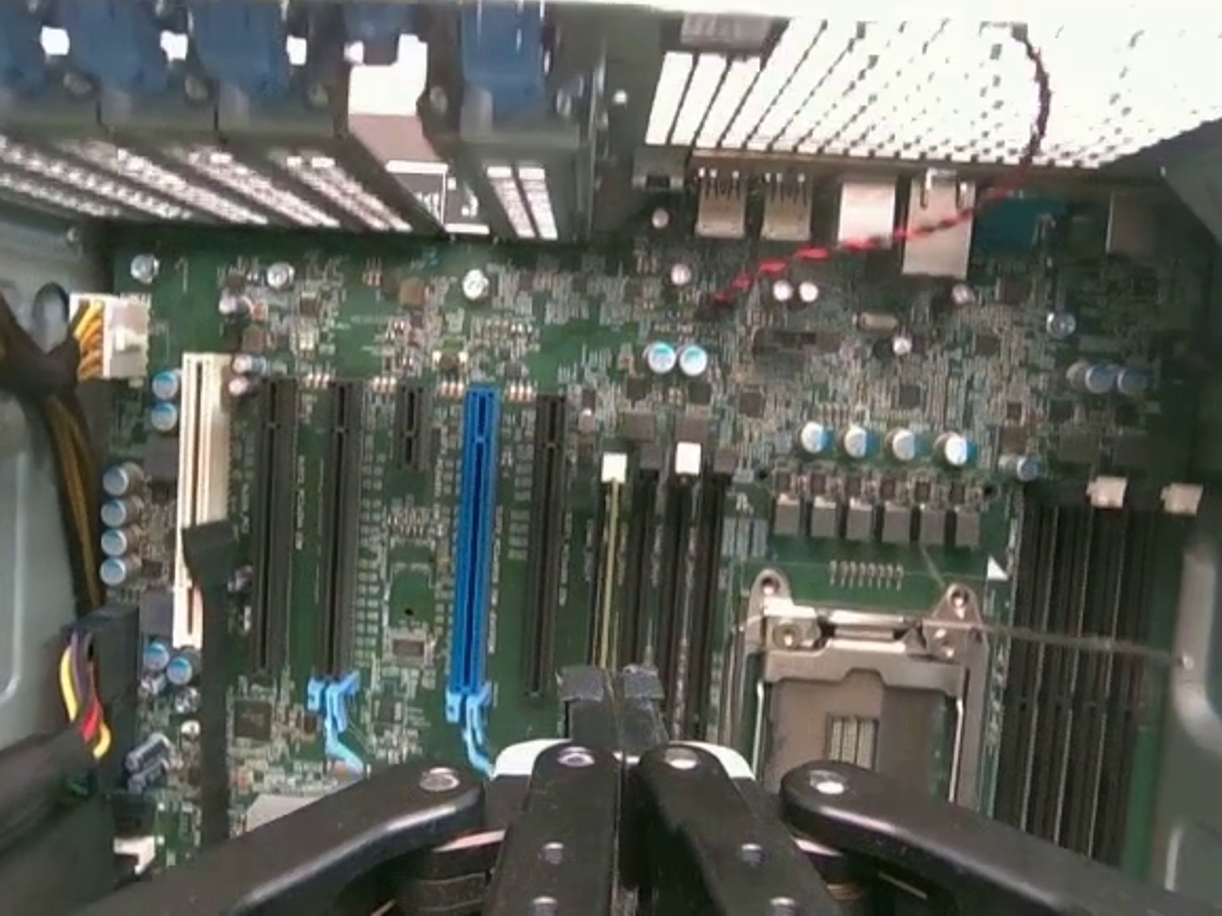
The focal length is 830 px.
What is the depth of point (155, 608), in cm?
25.3
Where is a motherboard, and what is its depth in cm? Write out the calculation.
Position in the image: (499, 467)
Edge pixels: (105, 544), (1027, 514)
Apparent size = √((1027 − 105)² + (544 − 514)²) = 922 px
Physical size ≈ 27.5 cm
Depth = focal length × physical size ÷ apparent size = 830 × 27.5 ÷ 922 = 24.8 cm
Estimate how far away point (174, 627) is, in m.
0.242
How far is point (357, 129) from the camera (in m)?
0.144
